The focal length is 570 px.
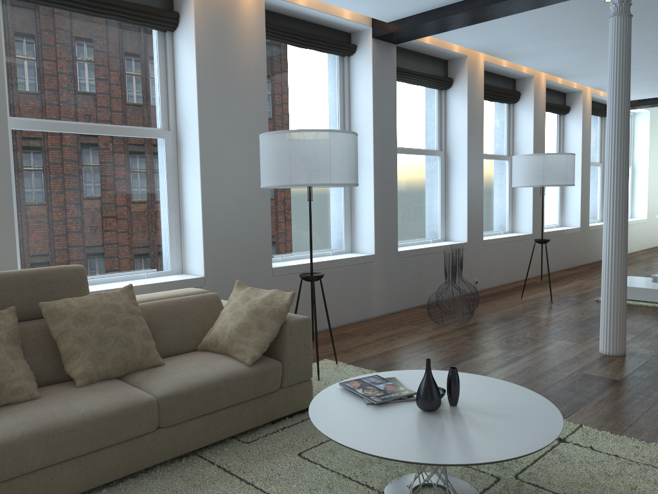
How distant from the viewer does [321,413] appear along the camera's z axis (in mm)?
2321

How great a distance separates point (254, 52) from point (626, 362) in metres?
3.83

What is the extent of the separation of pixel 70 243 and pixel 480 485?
3.18m

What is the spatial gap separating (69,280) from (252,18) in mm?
2781

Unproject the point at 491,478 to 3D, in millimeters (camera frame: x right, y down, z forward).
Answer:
(729, 1034, 2551)

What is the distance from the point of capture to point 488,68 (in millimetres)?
7810

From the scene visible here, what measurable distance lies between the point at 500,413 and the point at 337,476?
0.81 metres

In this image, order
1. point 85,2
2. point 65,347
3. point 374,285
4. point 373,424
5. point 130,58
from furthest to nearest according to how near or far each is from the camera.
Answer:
1. point 374,285
2. point 130,58
3. point 85,2
4. point 65,347
5. point 373,424

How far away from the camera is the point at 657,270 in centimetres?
920

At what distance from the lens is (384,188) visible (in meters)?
6.06

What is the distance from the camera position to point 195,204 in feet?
14.9

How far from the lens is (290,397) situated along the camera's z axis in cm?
326

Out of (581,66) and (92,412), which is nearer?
(92,412)

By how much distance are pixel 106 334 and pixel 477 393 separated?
6.04 feet

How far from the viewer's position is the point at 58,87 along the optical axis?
13.2 ft

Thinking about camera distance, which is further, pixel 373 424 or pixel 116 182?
pixel 116 182

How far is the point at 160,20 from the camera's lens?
441cm

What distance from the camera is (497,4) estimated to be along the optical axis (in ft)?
16.0

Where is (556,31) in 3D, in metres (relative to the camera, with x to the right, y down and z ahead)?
(2.44, -2.30, 6.10)

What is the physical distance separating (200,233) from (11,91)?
1.61 meters

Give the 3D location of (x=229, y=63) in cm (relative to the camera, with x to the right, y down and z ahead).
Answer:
(-80, -148, 460)

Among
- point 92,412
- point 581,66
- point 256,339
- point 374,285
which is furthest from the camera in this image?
point 581,66

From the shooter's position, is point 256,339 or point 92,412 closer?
point 92,412
